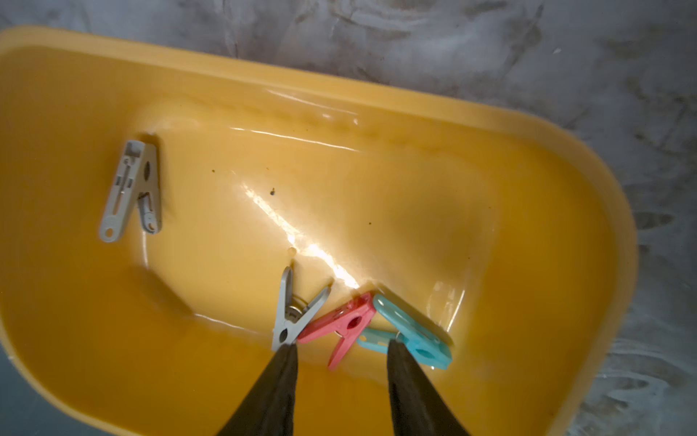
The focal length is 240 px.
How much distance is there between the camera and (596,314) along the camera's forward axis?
75mm

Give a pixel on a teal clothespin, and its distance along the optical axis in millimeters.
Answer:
(415, 336), 143 millimeters

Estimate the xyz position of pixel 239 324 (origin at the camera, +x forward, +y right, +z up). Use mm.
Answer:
(173, -74, -71)

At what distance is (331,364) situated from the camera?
160 millimetres

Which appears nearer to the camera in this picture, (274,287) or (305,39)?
(305,39)

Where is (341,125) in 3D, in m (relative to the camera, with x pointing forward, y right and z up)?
(0.130, -0.001, 0.045)

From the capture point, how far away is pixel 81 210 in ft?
0.439

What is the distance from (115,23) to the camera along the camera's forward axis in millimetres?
142

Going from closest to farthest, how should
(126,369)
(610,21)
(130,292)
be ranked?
1. (610,21)
2. (126,369)
3. (130,292)

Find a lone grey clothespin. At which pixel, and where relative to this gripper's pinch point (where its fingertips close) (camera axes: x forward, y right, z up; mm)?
(130,191), offset (44, -122, 64)

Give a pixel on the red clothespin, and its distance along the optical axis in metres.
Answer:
[341,321], 0.147 metres

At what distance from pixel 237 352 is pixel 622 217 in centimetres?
19.5

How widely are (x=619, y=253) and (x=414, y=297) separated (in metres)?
0.095

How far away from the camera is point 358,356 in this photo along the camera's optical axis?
0.163 metres

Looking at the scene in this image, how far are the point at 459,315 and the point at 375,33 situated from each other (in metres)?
0.154

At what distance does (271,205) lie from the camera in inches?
5.87

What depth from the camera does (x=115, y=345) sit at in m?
0.144

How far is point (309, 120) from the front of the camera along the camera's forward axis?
5.16 inches

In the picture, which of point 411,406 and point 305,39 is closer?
point 411,406

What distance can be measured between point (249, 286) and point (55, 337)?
3.79 inches
